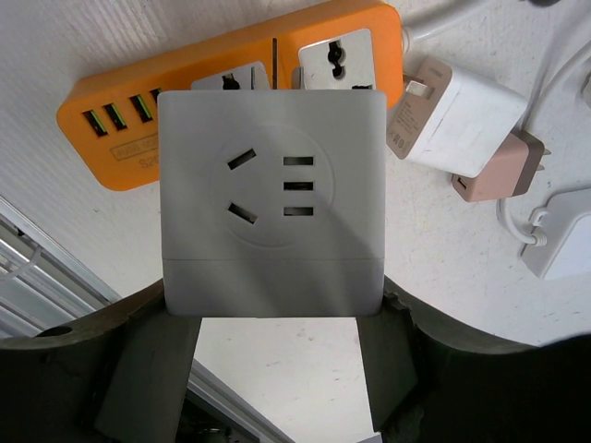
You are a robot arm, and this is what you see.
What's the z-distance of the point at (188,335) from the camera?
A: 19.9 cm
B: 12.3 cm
B
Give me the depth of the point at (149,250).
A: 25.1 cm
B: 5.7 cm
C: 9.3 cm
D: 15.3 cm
A
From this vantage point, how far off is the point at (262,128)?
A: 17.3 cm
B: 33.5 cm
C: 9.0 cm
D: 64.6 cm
C
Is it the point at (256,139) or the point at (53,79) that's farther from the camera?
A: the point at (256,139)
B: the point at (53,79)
B
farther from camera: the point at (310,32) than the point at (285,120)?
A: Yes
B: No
A
